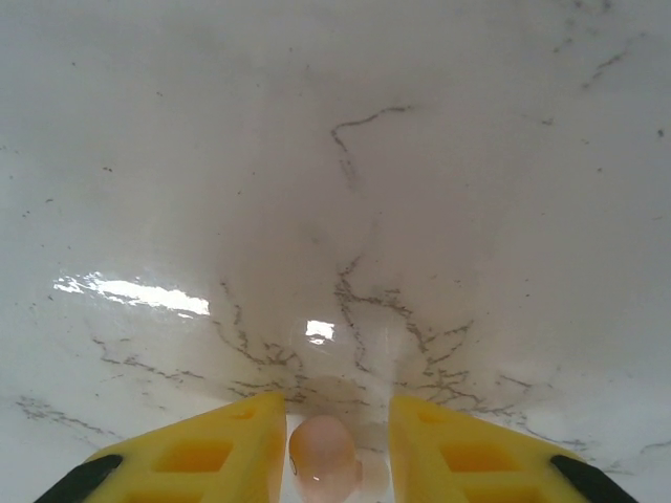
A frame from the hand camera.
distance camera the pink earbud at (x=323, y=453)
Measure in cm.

8.9 cm

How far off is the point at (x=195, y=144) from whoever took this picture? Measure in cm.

7.0 cm

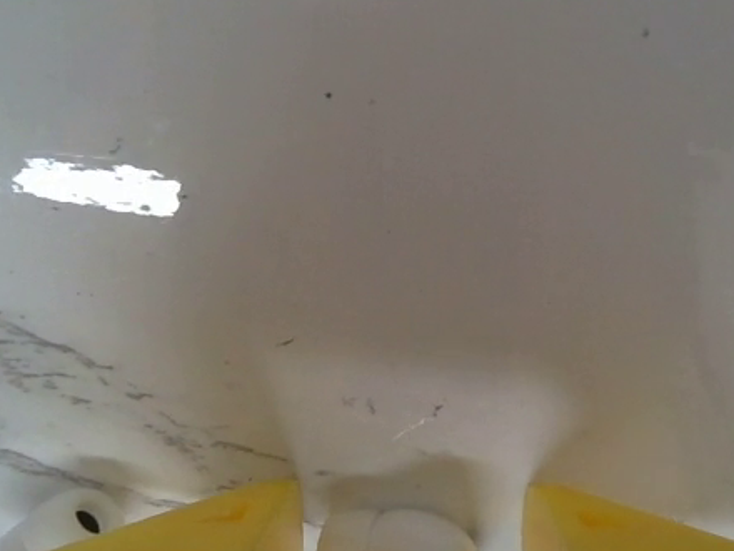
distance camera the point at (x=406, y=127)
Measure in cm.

6.1 cm

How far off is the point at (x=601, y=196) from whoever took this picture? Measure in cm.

6.2 cm

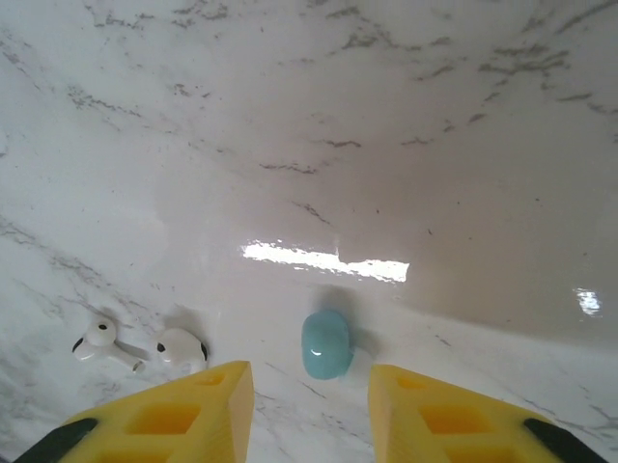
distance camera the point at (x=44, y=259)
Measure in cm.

17.5 cm

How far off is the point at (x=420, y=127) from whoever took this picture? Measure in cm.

8.5 cm

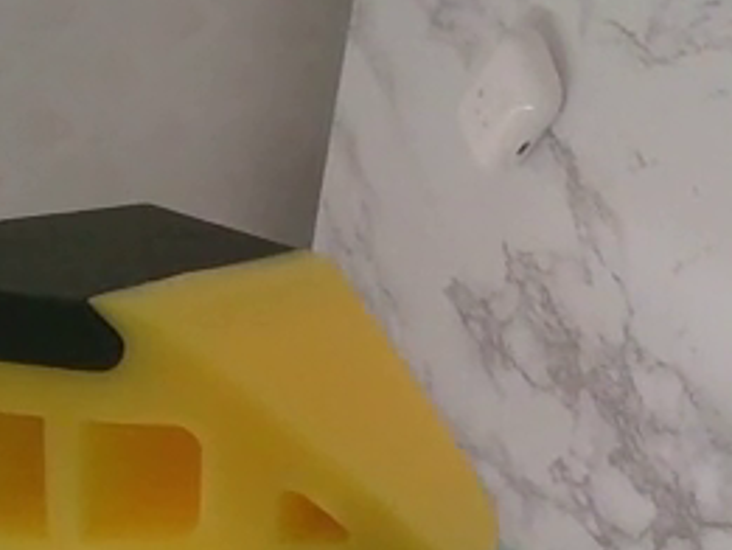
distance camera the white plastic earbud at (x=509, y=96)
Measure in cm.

46.2 cm

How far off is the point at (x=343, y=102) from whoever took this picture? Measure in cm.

65.1 cm

